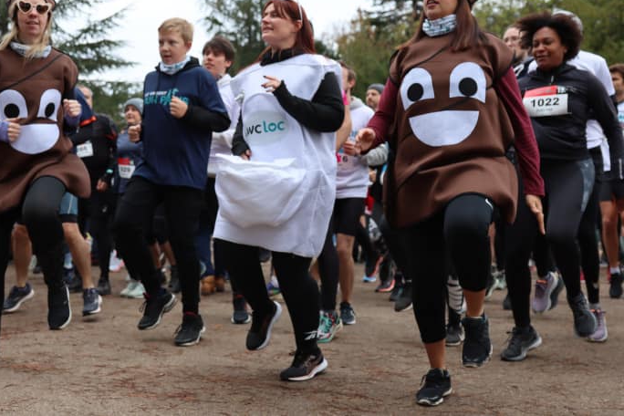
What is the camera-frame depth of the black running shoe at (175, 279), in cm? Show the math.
Opposite edges: (171, 266), (175, 293)
Actual size across the view ≈ 29.9 cm
Size in the image = √((175 - 171)² + (293 - 266)²) = 27 px
Focal length ≈ 910 px
Depth = focal length · actual size / size in the image = 910 · 29.9 / 27 = 1007.7 cm
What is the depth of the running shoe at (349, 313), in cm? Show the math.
Opposite edges: (348, 302), (348, 325)
Actual size across the view ≈ 18.7 cm
Size in the image = 325 - 302 = 23 px
Depth = focal length · actual size / size in the image = 910 · 18.7 / 23 = 739.9 cm
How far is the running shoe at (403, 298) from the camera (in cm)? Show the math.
Opposite edges: (403, 283), (403, 311)
Actual size across the view ≈ 24.7 cm
Size in the image = 311 - 283 = 28 px
Depth = focal length · actual size / size in the image = 910 · 24.7 / 28 = 802.8 cm
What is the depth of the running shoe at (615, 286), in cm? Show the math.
Opposite edges: (616, 271), (616, 299)
Actual size across the view ≈ 27.7 cm
Size in the image = 299 - 271 = 28 px
Depth = focal length · actual size / size in the image = 910 · 27.7 / 28 = 900.2 cm
